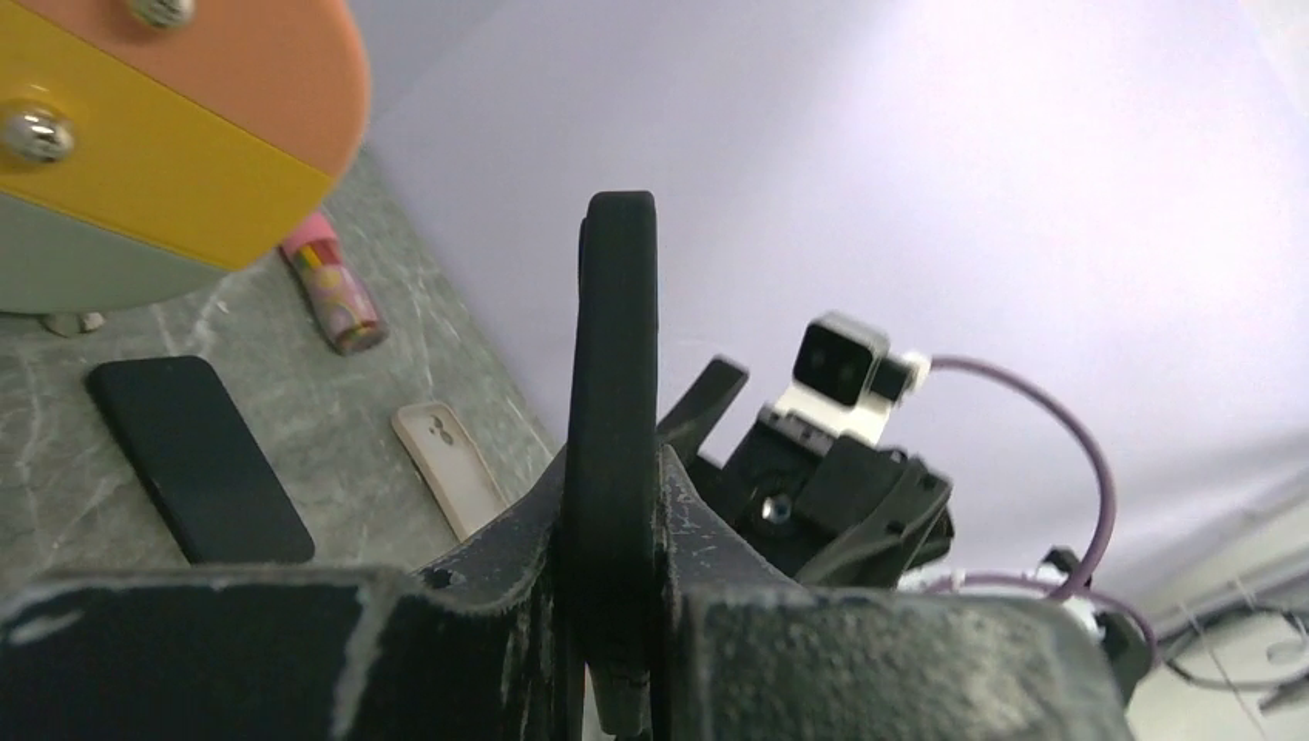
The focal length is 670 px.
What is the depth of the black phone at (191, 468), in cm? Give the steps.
Real size ≈ 6.8 cm
Endpoints: (150, 493), (250, 435)
Size in the image = sqrt((250 - 150)^2 + (493 - 435)^2) = 116 px
Depth = focal length * real size / size in the image = 670 * 6.8 / 116 = 39.3 cm
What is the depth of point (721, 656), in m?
0.03
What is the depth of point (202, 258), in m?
0.34
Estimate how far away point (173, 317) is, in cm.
42.6
